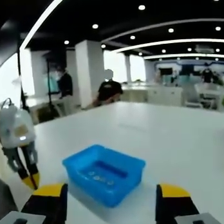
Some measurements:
(1) Under 10 centimetres from the camera, the surface at x=121, y=208?
Solution: No.
(2) Tell which is farther away: the surface at x=82, y=185 or the container at x=103, y=172. Tell me briefly.
Solution: The container at x=103, y=172, it's more distant.
(3) Give me the difference in range between the surface at x=106, y=87 and the surface at x=202, y=175, the first being farther. Tell me briefly.
Solution: The surface at x=106, y=87 is farther by 211.7 centimetres.
(4) what is distance between the container at x=103, y=172 and the surface at x=162, y=48
Tell me briefly.
Solution: Around 578.4 centimetres, point to point.
(5) Give the 3D distance separating the surface at x=186, y=152 and the surface at x=202, y=175. Tell me briefly.
Solution: approx 12.6 centimetres
